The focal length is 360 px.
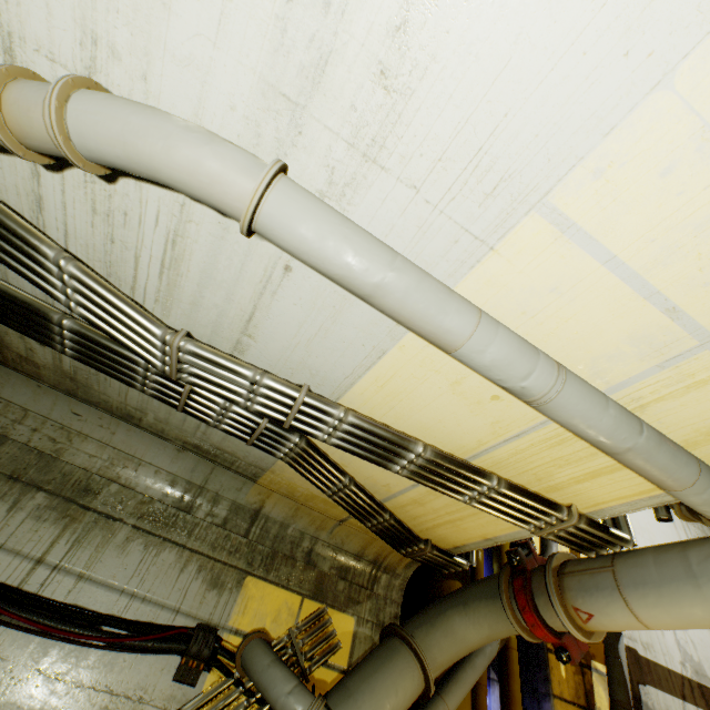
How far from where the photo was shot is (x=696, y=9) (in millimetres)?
949

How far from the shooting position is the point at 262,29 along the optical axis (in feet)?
3.86

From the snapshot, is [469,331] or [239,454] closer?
[469,331]

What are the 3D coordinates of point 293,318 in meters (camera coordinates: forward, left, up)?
(2.03, 0.35, 0.21)

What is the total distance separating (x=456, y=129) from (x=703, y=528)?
42.1 ft

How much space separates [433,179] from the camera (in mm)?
1373

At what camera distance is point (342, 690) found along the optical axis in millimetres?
2973

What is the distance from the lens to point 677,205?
1257 mm

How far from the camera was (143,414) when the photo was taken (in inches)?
128

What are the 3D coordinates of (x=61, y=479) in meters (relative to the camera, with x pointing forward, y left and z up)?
(3.28, 2.71, -1.15)

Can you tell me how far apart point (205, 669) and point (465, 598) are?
246 cm

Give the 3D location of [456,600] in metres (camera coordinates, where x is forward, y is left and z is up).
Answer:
(3.61, -1.03, -2.50)

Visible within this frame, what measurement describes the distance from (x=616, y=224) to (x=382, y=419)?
170 centimetres

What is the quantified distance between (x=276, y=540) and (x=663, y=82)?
439 cm

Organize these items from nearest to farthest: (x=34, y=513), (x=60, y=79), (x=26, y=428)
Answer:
(x=60, y=79) < (x=34, y=513) < (x=26, y=428)

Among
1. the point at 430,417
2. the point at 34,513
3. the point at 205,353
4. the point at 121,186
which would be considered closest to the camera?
the point at 121,186

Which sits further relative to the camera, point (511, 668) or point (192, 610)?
point (511, 668)

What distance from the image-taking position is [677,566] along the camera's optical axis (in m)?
2.37

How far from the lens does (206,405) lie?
8.80 feet

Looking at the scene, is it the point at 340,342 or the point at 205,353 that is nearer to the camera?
the point at 340,342

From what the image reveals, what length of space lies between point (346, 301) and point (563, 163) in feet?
3.49

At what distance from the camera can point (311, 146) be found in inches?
54.7

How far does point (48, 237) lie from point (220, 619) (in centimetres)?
341
